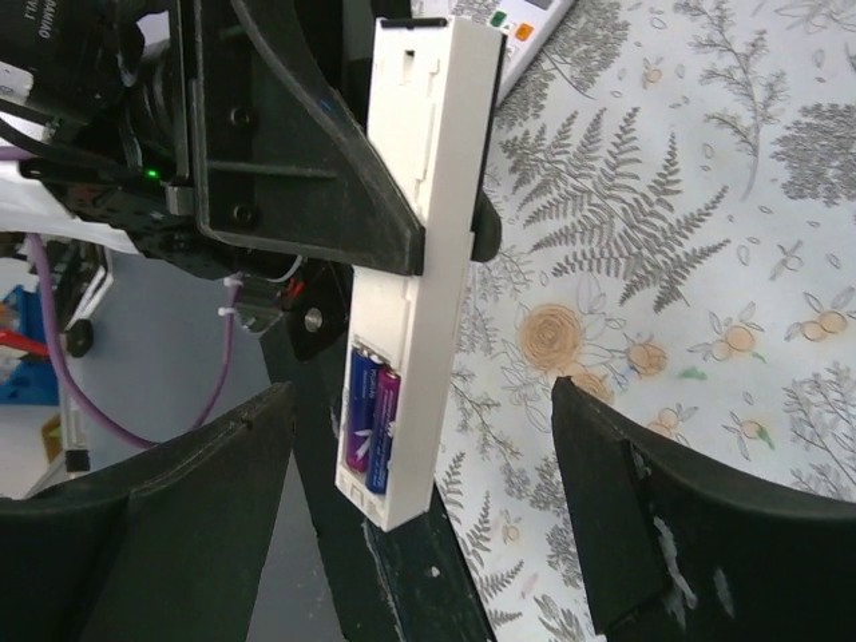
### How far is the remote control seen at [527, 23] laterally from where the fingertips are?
right: 6.3 centimeters

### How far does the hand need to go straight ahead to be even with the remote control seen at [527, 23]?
27.7 centimeters

